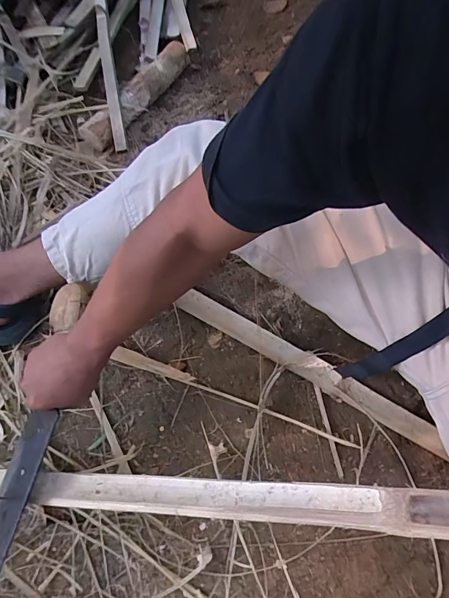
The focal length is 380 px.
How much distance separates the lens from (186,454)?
59.1cm

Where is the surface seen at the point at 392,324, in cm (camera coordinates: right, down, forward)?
(19.2, 3.0, 43.2)

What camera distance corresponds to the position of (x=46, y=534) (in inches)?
21.77

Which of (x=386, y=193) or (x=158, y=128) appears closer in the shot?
(x=386, y=193)

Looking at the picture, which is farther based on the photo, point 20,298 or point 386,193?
point 20,298

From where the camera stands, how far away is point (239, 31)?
3.221 feet

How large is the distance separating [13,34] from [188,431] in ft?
3.10

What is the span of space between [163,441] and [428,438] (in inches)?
16.34

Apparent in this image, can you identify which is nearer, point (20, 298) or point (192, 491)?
point (192, 491)

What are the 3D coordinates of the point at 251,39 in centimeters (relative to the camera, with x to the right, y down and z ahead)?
(6.8, -66.4, 96.5)

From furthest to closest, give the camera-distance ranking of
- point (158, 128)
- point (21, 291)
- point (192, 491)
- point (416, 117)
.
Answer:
point (158, 128), point (21, 291), point (192, 491), point (416, 117)

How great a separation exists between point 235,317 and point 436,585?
1.595 ft

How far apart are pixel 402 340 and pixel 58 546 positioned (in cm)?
55.6

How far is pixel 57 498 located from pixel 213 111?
2.622 ft

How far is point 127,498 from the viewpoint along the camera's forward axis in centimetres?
45.1

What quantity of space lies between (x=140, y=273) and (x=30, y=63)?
794mm

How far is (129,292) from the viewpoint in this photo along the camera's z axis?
1.243ft

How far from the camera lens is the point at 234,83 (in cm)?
89.7

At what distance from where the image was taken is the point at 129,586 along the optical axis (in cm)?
53.2

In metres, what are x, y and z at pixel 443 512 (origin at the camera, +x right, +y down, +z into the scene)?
(0.199, 0.194, 0.344)

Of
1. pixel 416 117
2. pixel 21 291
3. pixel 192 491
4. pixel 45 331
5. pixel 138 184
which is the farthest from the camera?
pixel 45 331

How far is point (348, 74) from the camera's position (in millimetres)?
186

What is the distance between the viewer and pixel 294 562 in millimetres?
542
